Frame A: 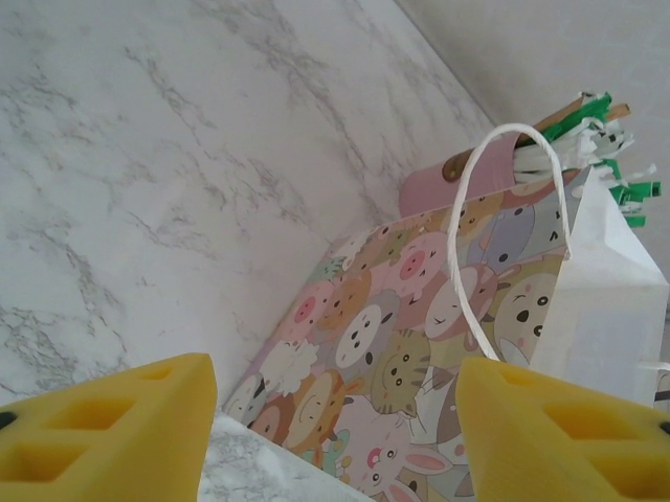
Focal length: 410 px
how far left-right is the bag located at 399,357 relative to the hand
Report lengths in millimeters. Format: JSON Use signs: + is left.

{"left_mm": -36}

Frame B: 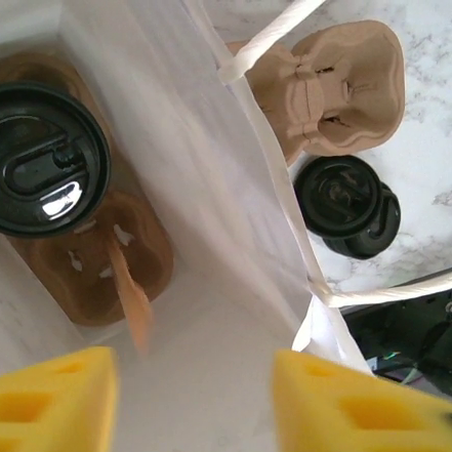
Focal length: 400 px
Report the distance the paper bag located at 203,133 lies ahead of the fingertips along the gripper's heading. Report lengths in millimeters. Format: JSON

{"result_mm": 78}

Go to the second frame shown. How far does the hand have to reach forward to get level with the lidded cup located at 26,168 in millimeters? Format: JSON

{"result_mm": 135}

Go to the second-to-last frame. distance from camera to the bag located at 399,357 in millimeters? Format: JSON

{"result_mm": 240}

